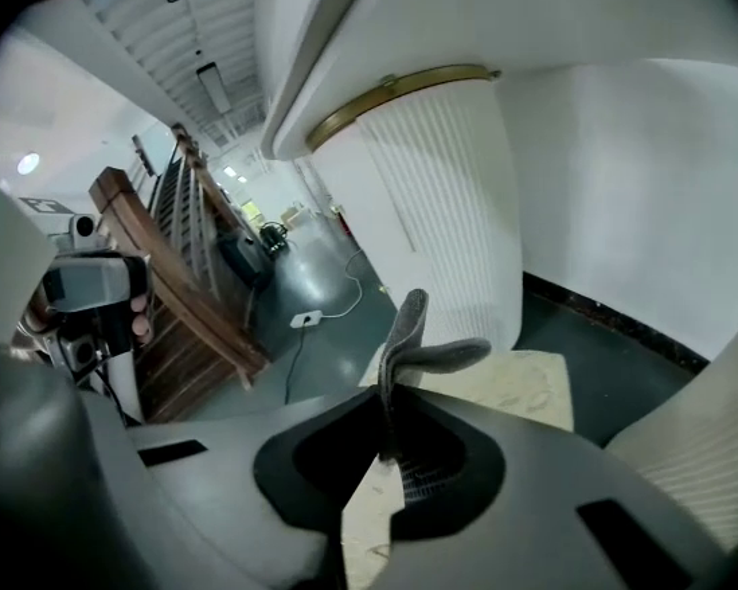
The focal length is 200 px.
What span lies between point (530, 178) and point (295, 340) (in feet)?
4.338

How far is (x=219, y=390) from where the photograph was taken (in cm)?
111.2

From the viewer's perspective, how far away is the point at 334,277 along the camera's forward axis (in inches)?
62.84

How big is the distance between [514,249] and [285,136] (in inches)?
18.60

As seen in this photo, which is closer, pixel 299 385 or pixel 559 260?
pixel 559 260

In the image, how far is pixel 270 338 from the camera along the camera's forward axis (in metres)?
1.311

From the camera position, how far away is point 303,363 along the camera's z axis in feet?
3.307

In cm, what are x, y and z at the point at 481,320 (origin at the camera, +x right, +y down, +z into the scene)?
(26.5, 6.4, 43.5)

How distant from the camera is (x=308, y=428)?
0.222ft

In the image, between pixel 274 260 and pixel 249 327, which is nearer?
pixel 249 327

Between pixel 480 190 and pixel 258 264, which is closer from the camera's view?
pixel 480 190

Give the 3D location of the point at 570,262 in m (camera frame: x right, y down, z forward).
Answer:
(0.628, -0.092, 0.454)

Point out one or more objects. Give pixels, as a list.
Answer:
- wooden stair rail [175, 285]

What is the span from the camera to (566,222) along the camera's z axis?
0.399 meters

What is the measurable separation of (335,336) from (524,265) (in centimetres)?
93.9

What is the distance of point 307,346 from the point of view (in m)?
1.097

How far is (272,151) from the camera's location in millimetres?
294

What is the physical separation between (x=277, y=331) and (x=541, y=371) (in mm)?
1435
